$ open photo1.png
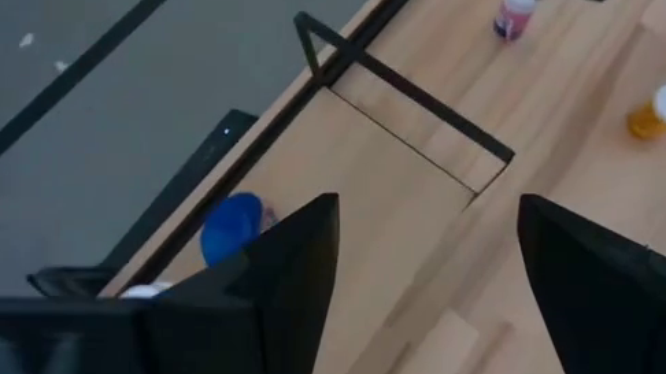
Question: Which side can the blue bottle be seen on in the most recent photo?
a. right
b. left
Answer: b

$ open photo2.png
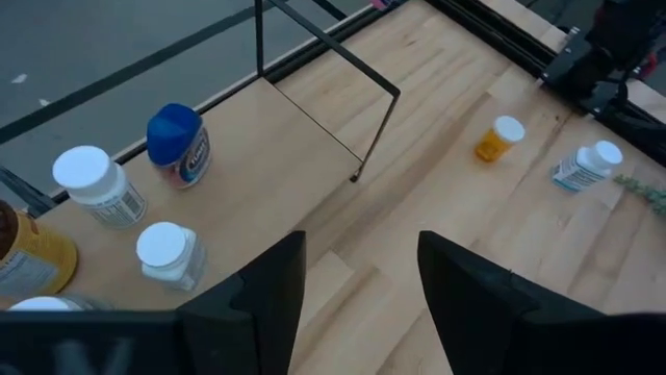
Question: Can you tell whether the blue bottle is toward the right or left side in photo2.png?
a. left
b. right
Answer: a

